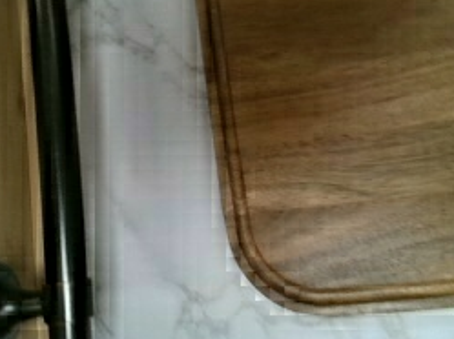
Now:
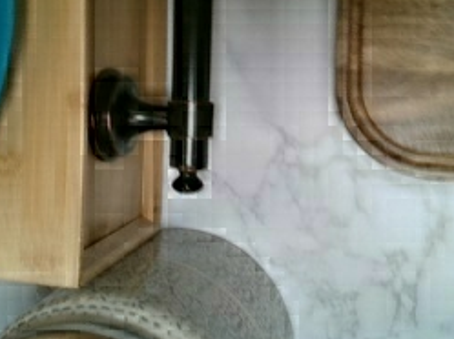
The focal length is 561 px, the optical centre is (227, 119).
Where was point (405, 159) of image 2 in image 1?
[305, 299]
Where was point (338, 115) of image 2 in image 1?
[236, 261]
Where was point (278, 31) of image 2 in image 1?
[165, 187]
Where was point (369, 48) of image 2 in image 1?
[252, 192]
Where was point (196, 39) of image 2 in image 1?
[64, 215]
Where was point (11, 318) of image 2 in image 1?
out of view
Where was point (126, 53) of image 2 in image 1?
[2, 234]
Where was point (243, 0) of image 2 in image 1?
[128, 162]
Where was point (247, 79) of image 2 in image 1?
[141, 239]
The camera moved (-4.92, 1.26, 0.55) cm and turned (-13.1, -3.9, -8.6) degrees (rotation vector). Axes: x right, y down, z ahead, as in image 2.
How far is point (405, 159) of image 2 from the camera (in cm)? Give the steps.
Match in image 1: (305, 299)
Lens distortion: small
Corrected for the turn = (305, 299) rotated by (13.1, 3.9, 8.6) degrees = (322, 178)
Parallax in x = 322 − 405 = -83 px
Pixels from centre = 322 − 227 = 95 px
Depth = (focal length × move right − pixels from centre × move ahead) ÷ parallax = (561 × (-4.92) − 95 × 0.55) ÷ (-83) = (-2760.12 − 52.25) ÷ (-83) = -2812.37 ÷ (-83) = 33.9 cm
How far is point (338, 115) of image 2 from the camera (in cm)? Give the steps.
Match in image 1: (236, 261)
Lens distortion: small
Corrected for the turn = (236, 261) rotated by (13.1, 3.9, 8.6) degrees = (262, 133)
Parallax in x = 262 − 338 = -76 px
Pixels from centre = 262 − 227 = 35 px
Depth = (focal length × move right − pixels from centre × move ahead) ÷ parallax = (561 × (-4.92) − 35 × 0.55) ÷ (-76) = (-2760.12 − 19.25) ÷ (-76) = -2779.37 ÷ (-76) = 36.6 cm
